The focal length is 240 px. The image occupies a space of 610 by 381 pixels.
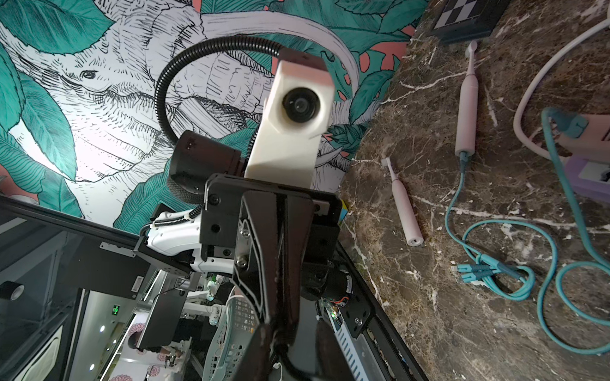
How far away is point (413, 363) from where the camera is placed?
0.342 metres

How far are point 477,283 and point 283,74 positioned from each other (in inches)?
13.23

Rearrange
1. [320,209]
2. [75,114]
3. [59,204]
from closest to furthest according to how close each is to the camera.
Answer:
[320,209], [75,114], [59,204]

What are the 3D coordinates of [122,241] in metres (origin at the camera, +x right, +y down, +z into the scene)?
(-0.551, 0.146, 0.674)

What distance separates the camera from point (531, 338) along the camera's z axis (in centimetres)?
24.9

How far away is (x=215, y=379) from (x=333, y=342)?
0.805m

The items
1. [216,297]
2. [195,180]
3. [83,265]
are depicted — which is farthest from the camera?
[216,297]

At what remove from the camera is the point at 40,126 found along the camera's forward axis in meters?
0.555

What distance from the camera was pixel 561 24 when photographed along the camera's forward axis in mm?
337

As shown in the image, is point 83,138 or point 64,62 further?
point 83,138

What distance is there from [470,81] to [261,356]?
0.488m

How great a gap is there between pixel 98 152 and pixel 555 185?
2.934 ft

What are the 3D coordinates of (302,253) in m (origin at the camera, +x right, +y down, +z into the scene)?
(-0.002, 0.032, 0.126)

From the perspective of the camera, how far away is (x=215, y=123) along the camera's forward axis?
0.654m

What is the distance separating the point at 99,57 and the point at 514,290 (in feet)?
2.848

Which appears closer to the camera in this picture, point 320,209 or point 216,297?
point 320,209

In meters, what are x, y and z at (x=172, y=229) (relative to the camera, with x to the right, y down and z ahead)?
(-0.209, 0.058, 0.358)

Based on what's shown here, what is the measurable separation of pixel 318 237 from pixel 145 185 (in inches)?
26.65

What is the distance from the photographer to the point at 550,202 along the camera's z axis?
10.89 inches

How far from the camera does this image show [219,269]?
0.450 meters

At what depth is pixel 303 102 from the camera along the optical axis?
0.134 metres

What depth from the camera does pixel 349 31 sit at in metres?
0.666

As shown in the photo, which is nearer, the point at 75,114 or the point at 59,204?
the point at 75,114
